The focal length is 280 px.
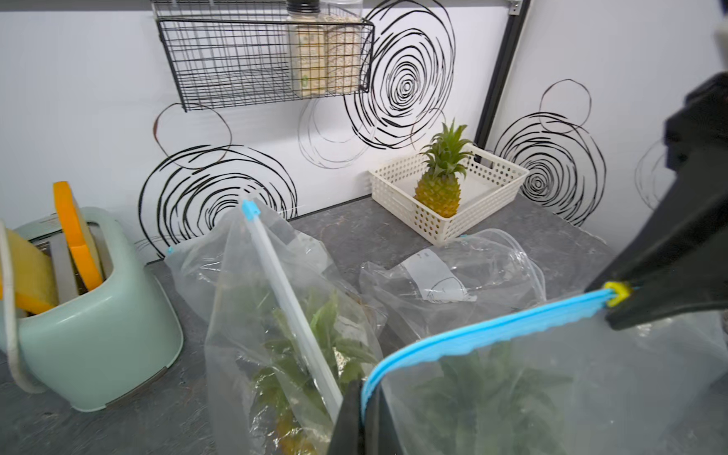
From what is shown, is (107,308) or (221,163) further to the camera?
(221,163)

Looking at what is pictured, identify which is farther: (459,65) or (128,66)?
(459,65)

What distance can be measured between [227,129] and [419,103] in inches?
18.52

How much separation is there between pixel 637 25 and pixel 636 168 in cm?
26.2

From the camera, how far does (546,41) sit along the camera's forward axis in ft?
2.293

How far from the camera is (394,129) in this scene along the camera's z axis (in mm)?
740

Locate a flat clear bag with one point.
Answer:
(453,271)

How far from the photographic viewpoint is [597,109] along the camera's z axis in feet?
2.113

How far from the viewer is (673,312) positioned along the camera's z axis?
12.2cm

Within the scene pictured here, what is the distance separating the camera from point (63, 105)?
402mm

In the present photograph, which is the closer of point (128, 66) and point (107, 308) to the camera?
point (107, 308)

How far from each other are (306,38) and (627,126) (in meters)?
0.684

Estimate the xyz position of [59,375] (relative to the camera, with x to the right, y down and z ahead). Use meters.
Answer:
(-0.330, 0.149, 0.294)

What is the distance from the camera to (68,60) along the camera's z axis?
379 mm

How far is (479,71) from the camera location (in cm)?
78.1

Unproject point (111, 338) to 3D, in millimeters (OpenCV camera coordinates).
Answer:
(-288, 119, 312)

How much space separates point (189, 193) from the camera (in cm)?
55.9

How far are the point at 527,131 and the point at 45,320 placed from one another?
99.7 cm
